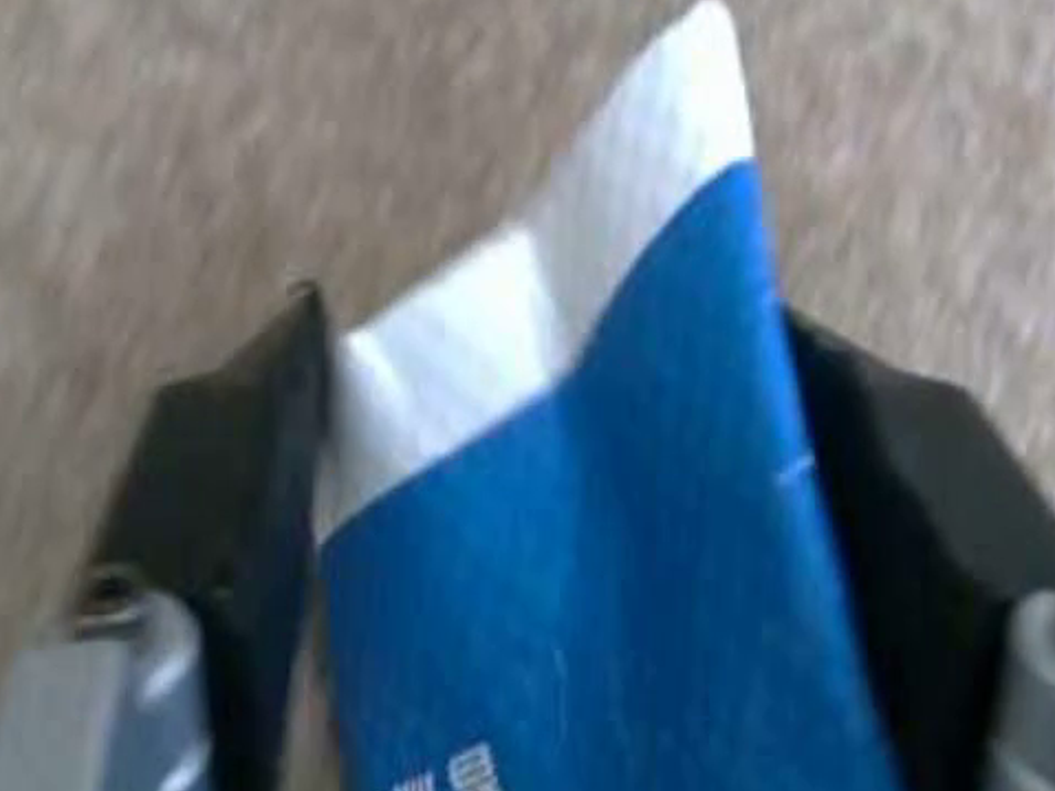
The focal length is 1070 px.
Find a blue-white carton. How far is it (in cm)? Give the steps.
Position in the image: (622, 697)
Endpoints: (326, 658), (830, 541)
Apparent size = sqrt((830 - 326)^2 + (658 - 541)^2) = 517 px
Real size ≈ 5.5 cm
Depth = focal length * real size / apparent size = 1070 * 5.5 / 517 = 11.4 cm
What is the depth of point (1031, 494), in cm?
9.1
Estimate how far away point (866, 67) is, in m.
0.185
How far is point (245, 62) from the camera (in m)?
0.156
